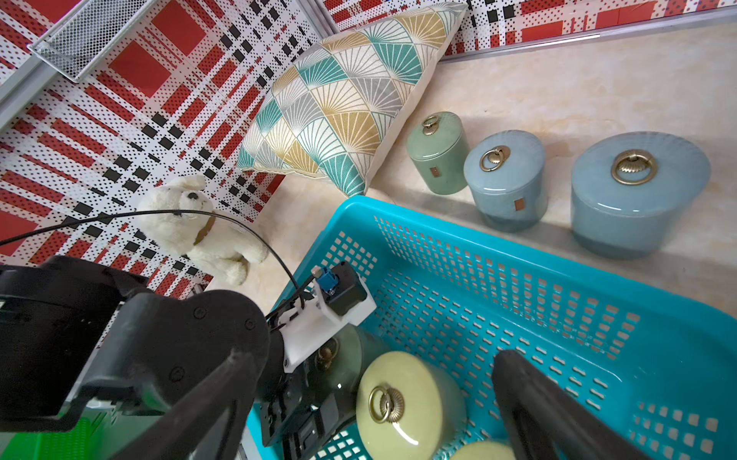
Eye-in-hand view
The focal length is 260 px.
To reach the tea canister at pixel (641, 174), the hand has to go right.
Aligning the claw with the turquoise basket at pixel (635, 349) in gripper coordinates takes 19.1 centimetres right and 6.9 centimetres down.
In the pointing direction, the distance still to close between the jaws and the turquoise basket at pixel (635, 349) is 6.8 centimetres.
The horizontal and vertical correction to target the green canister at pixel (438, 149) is 8.7 centimetres right and 2.1 centimetres up.
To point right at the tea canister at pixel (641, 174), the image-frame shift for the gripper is up.
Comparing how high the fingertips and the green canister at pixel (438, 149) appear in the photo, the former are lower.
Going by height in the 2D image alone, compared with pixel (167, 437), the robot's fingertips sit higher.
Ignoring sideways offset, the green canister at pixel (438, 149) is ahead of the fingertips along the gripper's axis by 28.4 centimetres.
